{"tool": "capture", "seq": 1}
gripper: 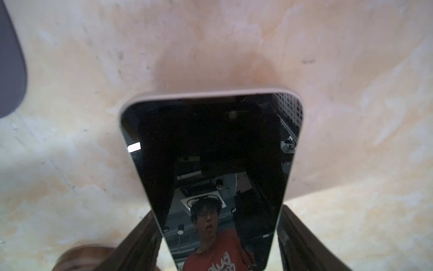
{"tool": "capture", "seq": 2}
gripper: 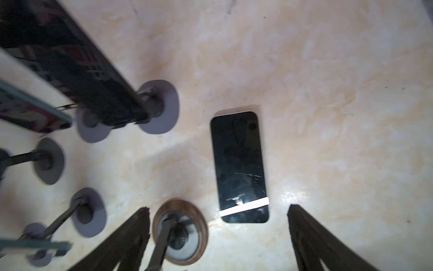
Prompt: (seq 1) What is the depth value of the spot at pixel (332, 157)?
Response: Roughly 90 millimetres.

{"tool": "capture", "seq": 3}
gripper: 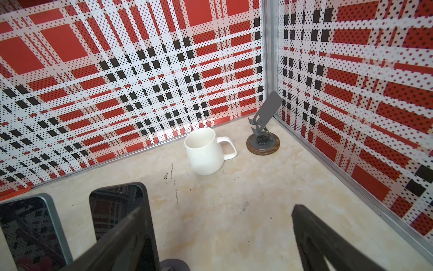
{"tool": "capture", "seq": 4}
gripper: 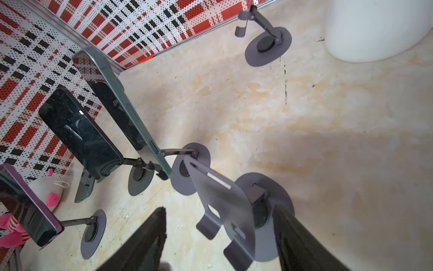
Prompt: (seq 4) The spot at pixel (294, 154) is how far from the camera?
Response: Roughly 183 millimetres.

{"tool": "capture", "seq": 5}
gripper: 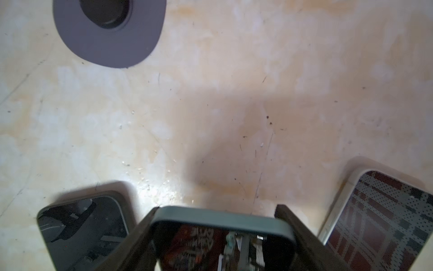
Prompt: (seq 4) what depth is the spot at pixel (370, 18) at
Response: Roughly 142 millimetres.

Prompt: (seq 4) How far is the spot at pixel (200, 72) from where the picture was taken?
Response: Roughly 363 millimetres.

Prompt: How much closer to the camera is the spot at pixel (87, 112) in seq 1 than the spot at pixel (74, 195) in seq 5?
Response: 53 millimetres.

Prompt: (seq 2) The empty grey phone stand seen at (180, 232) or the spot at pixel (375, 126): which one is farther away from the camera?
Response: The empty grey phone stand seen at (180, 232).

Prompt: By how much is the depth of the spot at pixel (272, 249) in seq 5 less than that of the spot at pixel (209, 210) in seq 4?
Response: 77 millimetres.

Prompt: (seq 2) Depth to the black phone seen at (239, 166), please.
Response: Roughly 217 millimetres.

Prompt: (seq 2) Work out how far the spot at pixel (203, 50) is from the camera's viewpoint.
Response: Roughly 231 millimetres.

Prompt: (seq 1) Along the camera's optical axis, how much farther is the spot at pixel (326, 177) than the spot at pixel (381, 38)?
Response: Roughly 31 millimetres.

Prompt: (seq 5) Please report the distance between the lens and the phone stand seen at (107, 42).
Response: Roughly 115 millimetres.

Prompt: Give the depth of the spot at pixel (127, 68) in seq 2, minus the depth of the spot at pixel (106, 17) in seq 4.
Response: -283 millimetres.

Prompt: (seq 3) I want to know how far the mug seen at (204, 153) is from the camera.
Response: Roughly 353 millimetres.

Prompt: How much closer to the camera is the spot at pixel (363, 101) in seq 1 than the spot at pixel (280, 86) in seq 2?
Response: 133 millimetres.

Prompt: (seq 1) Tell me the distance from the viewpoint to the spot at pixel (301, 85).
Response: Roughly 72 millimetres.

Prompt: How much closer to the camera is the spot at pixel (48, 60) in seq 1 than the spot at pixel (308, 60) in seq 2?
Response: 136 millimetres.

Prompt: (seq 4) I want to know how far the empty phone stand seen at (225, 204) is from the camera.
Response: Roughly 109 millimetres.

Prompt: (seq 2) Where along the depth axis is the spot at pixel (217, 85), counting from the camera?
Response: Roughly 227 millimetres.

